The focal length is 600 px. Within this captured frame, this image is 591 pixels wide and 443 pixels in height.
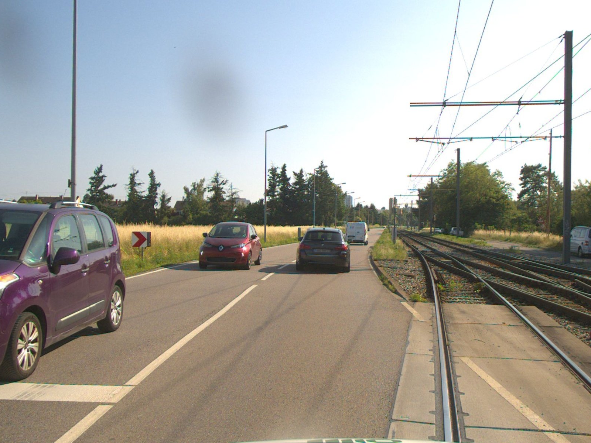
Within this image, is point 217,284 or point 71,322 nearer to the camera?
point 71,322

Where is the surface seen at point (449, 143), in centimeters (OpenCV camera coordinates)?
(763, -369, 2917)

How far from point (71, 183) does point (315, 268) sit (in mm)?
9273

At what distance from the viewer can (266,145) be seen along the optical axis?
149 ft

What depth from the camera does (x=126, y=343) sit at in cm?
744

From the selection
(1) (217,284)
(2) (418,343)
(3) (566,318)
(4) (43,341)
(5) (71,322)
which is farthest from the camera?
(1) (217,284)

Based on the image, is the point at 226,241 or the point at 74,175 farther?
the point at 226,241

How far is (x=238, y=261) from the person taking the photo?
20.4 m

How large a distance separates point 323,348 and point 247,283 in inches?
323

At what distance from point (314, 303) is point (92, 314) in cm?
515

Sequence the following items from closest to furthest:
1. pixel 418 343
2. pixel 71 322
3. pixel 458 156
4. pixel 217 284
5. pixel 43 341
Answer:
pixel 43 341
pixel 71 322
pixel 418 343
pixel 217 284
pixel 458 156

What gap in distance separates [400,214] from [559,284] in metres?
26.5

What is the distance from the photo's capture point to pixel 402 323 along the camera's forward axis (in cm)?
933

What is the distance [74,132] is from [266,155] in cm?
3033

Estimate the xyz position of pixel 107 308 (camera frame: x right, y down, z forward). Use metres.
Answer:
(-2.39, 1.06, 7.73)

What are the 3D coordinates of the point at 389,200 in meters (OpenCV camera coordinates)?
(6.98, -1.48, 43.85)

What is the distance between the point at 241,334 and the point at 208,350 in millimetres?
1133

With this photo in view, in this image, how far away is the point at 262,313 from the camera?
404 inches

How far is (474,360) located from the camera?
22.4 feet

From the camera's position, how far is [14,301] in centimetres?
597

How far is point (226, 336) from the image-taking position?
8.06 meters

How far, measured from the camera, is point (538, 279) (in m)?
19.4

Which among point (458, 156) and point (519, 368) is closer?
point (519, 368)
